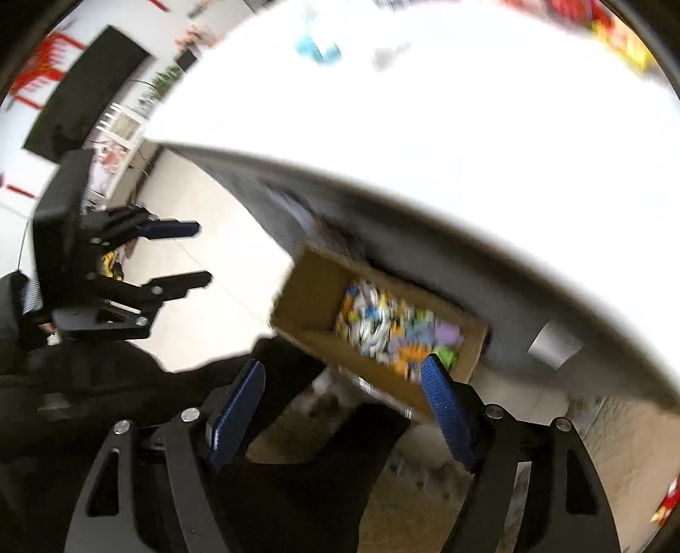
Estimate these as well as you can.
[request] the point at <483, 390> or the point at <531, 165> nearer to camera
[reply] point at <531, 165>
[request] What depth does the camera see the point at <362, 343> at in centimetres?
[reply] 72.7
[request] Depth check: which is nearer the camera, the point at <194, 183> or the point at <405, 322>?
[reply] point at <405, 322>
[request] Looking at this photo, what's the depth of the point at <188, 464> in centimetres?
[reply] 4.5
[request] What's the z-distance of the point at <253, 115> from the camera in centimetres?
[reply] 15.0
